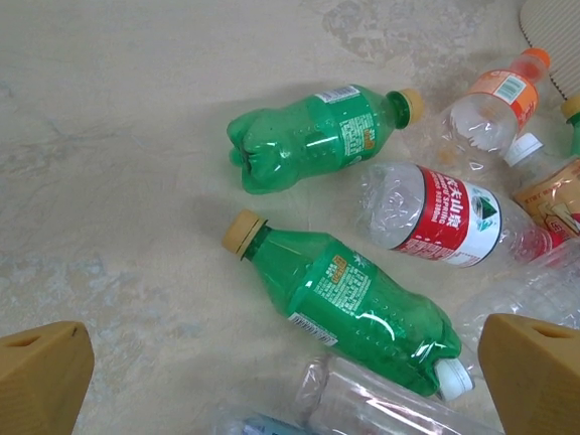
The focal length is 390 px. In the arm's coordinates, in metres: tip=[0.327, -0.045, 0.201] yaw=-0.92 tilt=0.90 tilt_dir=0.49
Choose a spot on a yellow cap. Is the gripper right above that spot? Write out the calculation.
Yellow cap: at (247, 224)
Going straight down, the gripper lands at: (226, 355)
Offset right in the image ~ 0.006 m
Offset up in the image ~ 0.077 m
Image right, in the arm's axes = (cos(yaw), sin(yaw)) = (cos(-0.92), sin(-0.92)) = (0.606, -0.796)
Image up, in the arm's axes = (-sin(yaw), cos(yaw)) = (0.796, 0.606)
Move = offset right * image right + offset up * image up = 0.006 * (0.606, -0.796) + 0.077 * (0.796, 0.606) = (0.065, 0.042) m
Target = tip + move = (0.327, -0.045) + (0.065, 0.042) = (0.392, -0.003) m
Distance to move = sqrt(0.065**2 + 0.042**2) = 0.077 m
Lined up (within 0.02 m)? 0.077 >= 0.02, so no
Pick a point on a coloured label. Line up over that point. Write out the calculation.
Coloured label: at (457, 229)
Going straight down, the gripper lands at: (226, 355)
Offset right in the image ~ 0.142 m
Offset up in the image ~ 0.076 m
Image right, in the arm's axes = (cos(yaw), sin(yaw)) = (cos(-0.92), sin(-0.92)) = (0.606, -0.796)
Image up, in the arm's axes = (-sin(yaw), cos(yaw)) = (0.796, 0.606)
Move = offset right * image right + offset up * image up = 0.142 * (0.606, -0.796) + 0.076 * (0.796, 0.606) = (0.147, -0.067) m
Target = tip + move = (0.327, -0.045) + (0.147, -0.067) = (0.474, -0.112) m
Distance to move = sqrt(0.147**2 + (-0.067)**2) = 0.162 m
Lined up already (within 0.02 m)? 0.162 >= 0.02, so no
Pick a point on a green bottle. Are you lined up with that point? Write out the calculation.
Green bottle: at (336, 128)
Going straight down, the gripper lands at: (226, 355)
Offset right in the image ~ 0.064 m
Offset up in the image ~ 0.146 m
Image right, in the arm's axes = (cos(yaw), sin(yaw)) = (cos(-0.92), sin(-0.92)) = (0.606, -0.796)
Image up, in the arm's axes = (-sin(yaw), cos(yaw)) = (0.796, 0.606)
Move = offset right * image right + offset up * image up = 0.064 * (0.606, -0.796) + 0.146 * (0.796, 0.606) = (0.155, 0.038) m
Target = tip + move = (0.327, -0.045) + (0.155, 0.038) = (0.482, -0.007) m
Distance to move = sqrt(0.155**2 + 0.038**2) = 0.160 m
Lined up (within 0.02 m)? 0.160 >= 0.02, so no
